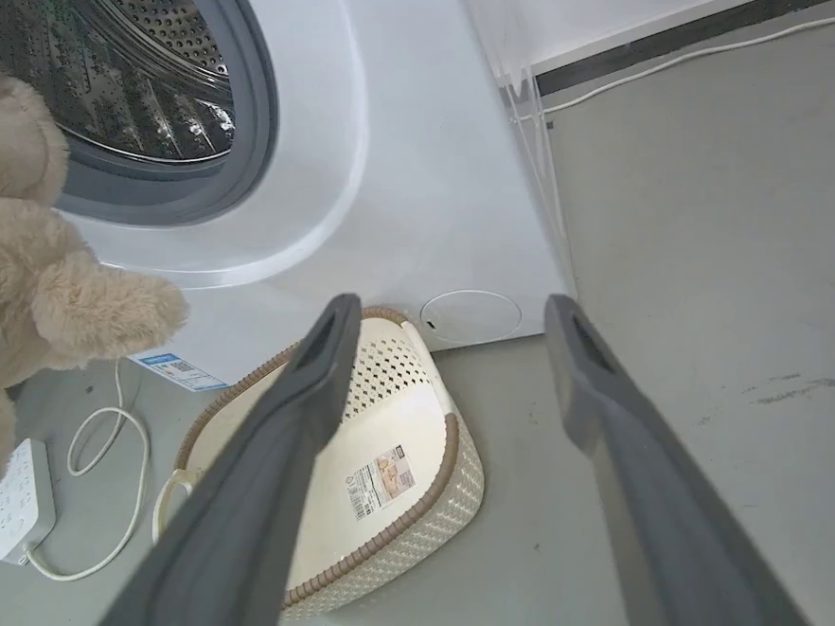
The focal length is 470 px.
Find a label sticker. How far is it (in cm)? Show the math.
Pixel: (380, 482)
Edges: (350, 501), (409, 463)
Size in pixels = sqrt((409 - 350)**2 + (501 - 463)**2) = 70 px
Actual size ~ 9.2 cm
Depth = focal length * actual size / size in pixels = 470 * 9.2 / 70 = 61.8 cm
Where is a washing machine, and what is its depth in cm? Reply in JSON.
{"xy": [283, 84], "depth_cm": 35.7}
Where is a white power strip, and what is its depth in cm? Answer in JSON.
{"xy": [22, 490], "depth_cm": 84.7}
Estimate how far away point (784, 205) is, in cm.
58.2
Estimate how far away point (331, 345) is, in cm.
10.2
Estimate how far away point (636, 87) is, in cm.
78.1
